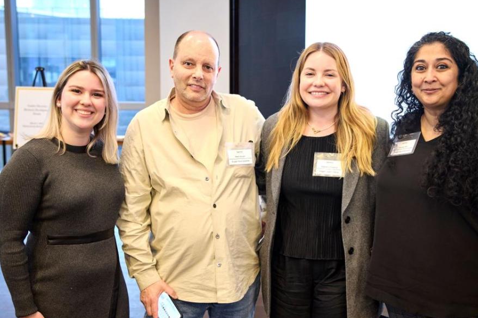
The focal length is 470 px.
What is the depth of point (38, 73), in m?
5.730
